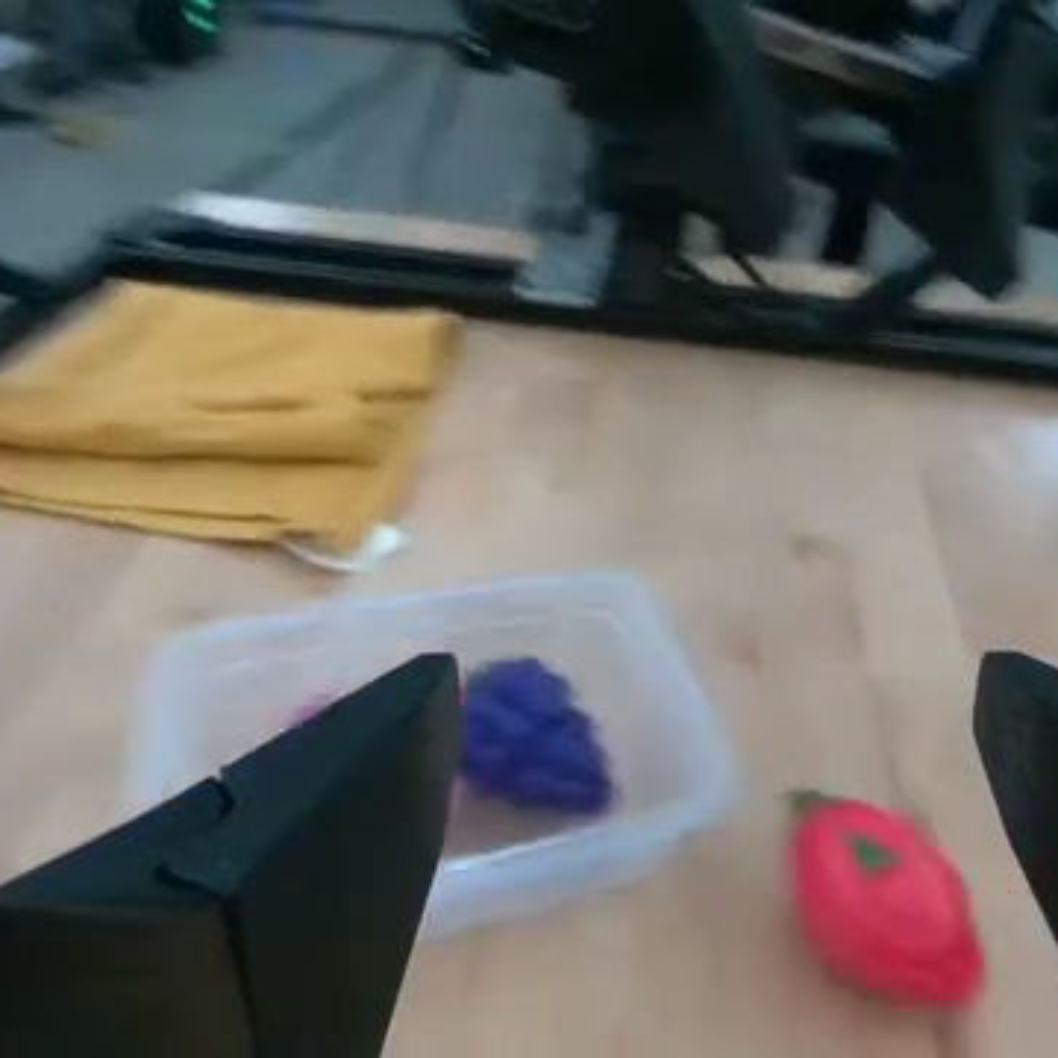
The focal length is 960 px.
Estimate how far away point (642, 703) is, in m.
0.371
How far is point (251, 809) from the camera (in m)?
0.068
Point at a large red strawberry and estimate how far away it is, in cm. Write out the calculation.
Position in the image: (883, 900)
Endpoints: (887, 812), (887, 997)
Size in the image = 997 − 812 = 185 px
Physical size ≈ 5.3 cm
Depth = focal length × physical size ÷ size in the image = 960 × 5.3 ÷ 185 = 27.5 cm
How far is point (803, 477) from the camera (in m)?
0.538
